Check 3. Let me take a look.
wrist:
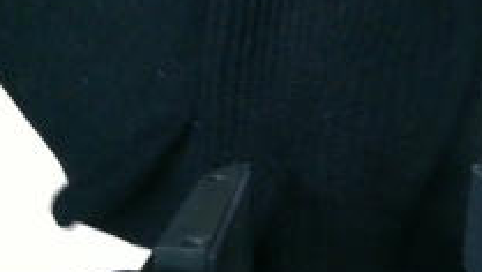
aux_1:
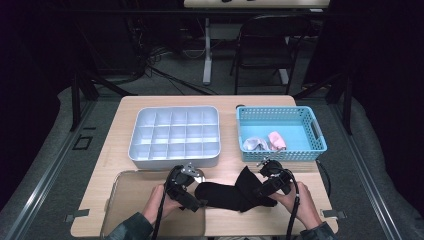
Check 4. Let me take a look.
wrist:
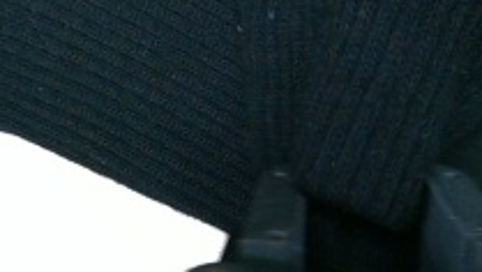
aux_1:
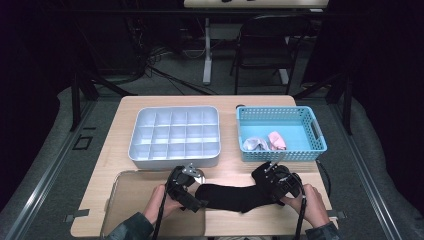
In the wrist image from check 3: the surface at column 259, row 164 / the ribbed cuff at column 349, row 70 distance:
35 mm.
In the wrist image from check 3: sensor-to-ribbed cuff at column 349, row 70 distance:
127 mm.
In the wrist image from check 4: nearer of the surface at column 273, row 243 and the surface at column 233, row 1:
The surface at column 273, row 243.
